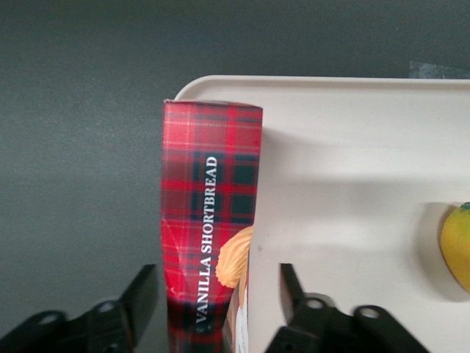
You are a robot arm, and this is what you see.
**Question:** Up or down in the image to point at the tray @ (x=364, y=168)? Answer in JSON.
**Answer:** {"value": "up"}

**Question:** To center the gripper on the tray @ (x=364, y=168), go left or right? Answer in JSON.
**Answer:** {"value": "right"}

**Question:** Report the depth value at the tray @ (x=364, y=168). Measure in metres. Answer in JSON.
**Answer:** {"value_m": 0.221}

